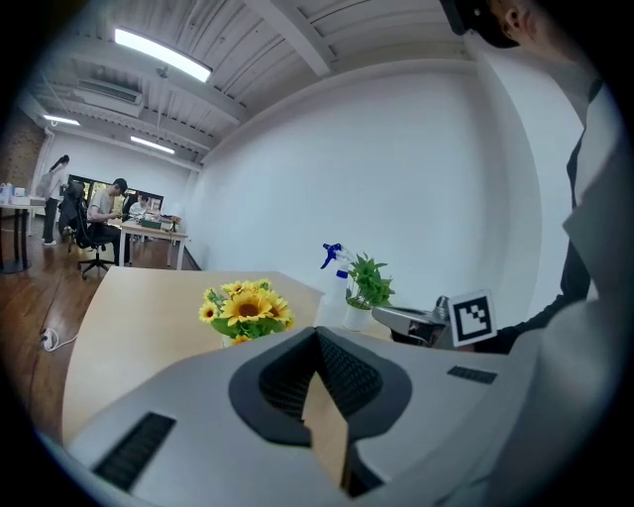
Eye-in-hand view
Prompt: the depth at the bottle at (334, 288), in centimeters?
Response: Around 38.6 cm.

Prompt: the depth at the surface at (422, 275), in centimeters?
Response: Around 65.4 cm.

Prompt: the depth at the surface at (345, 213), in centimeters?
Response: Around 91.9 cm.

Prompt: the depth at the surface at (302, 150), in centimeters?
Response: Around 120.6 cm.

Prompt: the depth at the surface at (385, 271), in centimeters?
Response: Around 75.9 cm.

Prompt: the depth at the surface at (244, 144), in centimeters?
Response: Around 196.4 cm.

